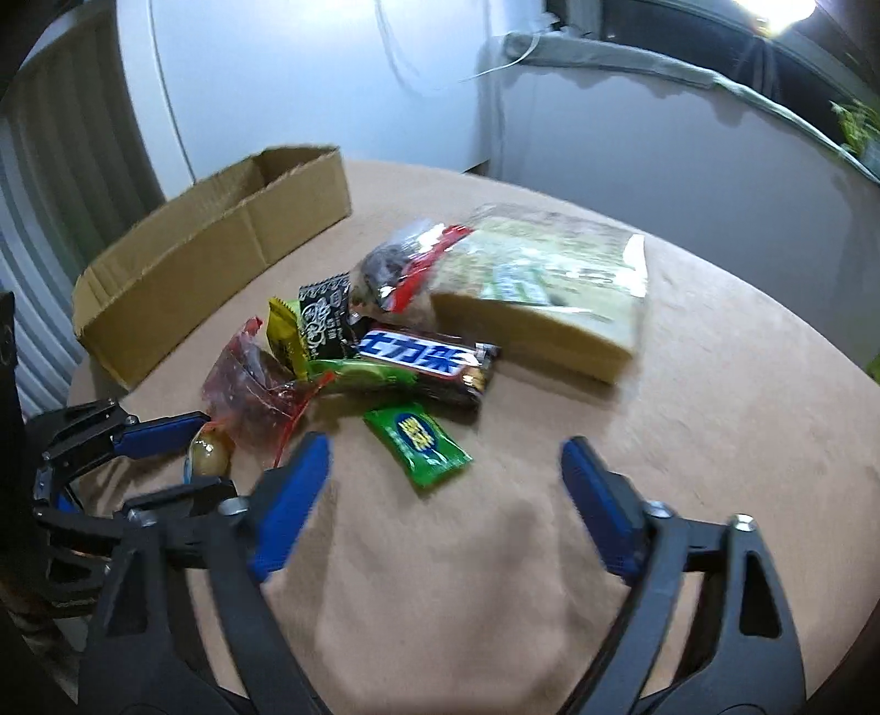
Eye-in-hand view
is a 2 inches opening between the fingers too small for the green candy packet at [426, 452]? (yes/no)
No.
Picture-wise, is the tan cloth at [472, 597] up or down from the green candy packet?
down
